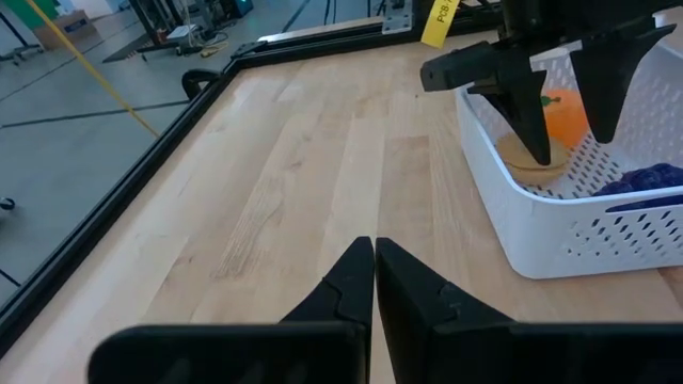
point (126, 130) z-depth	274 cm
more distant: point (315, 268) or point (179, 43)	point (179, 43)
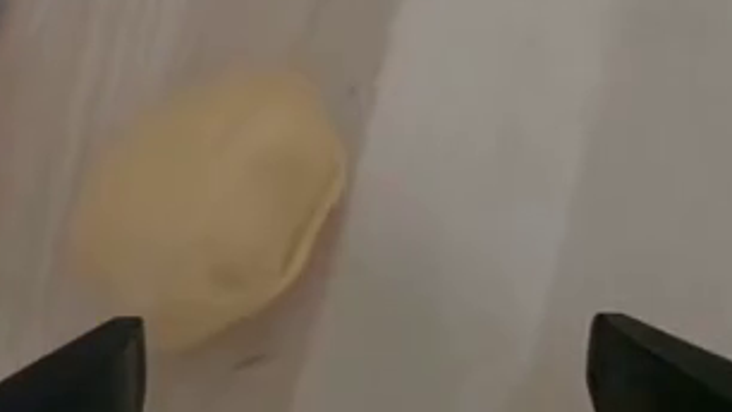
point (458, 147) z-depth	17 cm
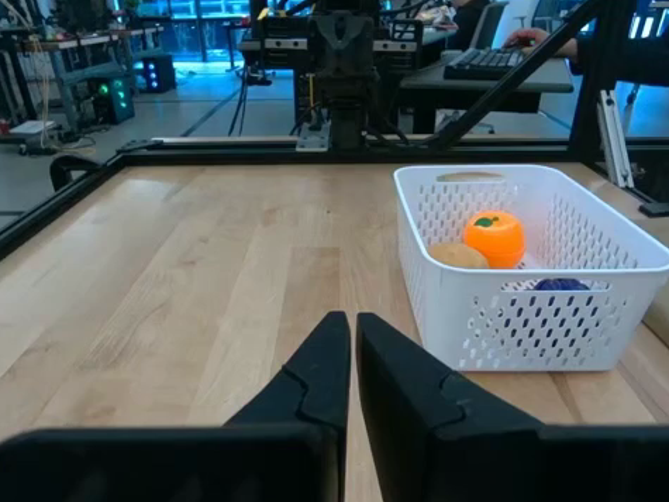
point (230, 150) z-depth	76 cm
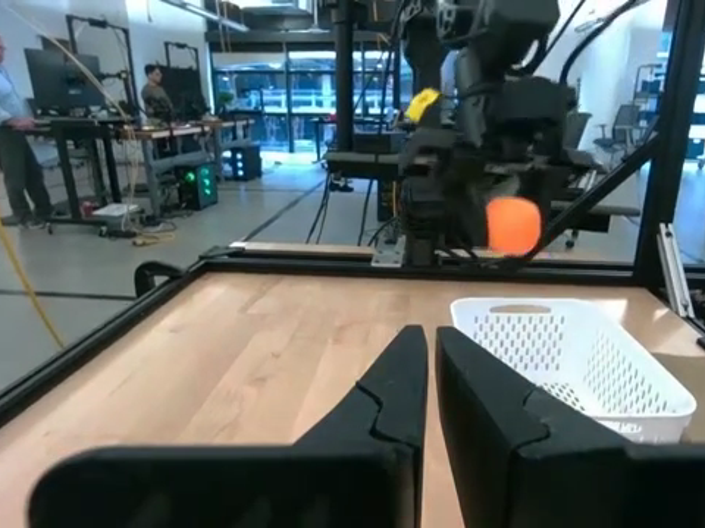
point (184, 314) z-depth	68 cm
